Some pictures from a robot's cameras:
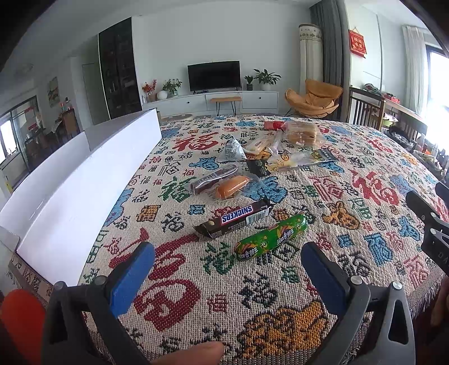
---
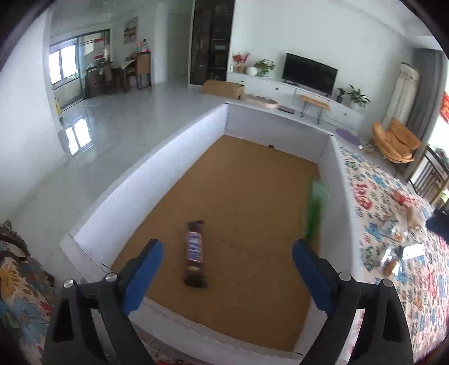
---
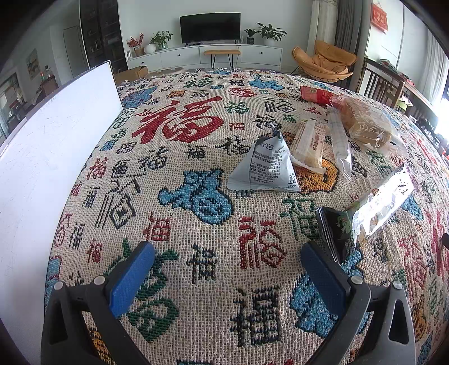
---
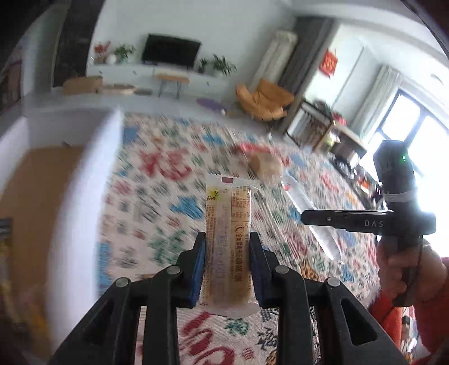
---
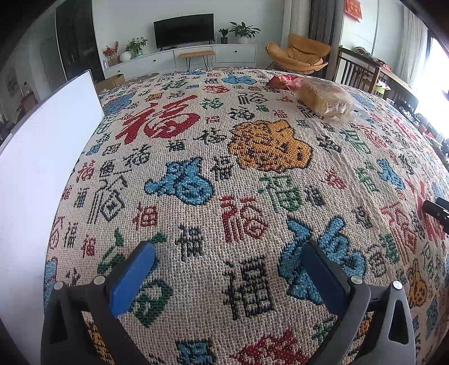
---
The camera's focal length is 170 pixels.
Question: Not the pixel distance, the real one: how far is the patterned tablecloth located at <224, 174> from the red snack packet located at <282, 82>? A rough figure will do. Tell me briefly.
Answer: About 248 millimetres, straight-line.

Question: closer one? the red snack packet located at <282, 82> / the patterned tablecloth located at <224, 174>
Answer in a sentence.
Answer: The patterned tablecloth is nearer.

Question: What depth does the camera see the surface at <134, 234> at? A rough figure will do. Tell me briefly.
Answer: About 119 millimetres from the camera.

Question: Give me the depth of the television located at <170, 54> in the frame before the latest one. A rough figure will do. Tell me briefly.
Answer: Looks like 1952 millimetres.

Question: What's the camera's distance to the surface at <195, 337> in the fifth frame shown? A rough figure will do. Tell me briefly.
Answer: Looks like 78 millimetres.

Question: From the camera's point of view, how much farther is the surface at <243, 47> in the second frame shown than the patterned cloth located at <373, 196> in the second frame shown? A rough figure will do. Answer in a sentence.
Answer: I'd say 1752 millimetres.

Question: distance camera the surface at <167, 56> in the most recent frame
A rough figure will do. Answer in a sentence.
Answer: It's 1808 millimetres away.

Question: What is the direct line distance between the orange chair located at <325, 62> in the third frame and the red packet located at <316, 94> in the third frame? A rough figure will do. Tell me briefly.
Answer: 2079 millimetres

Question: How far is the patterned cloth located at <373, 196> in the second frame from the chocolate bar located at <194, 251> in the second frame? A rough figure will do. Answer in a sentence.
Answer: That's roughly 517 millimetres.

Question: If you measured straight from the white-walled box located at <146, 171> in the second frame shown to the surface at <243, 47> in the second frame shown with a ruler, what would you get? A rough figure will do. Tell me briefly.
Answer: Straight line: 3109 millimetres.

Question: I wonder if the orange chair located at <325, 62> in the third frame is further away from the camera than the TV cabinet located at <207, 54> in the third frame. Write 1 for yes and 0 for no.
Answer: 0

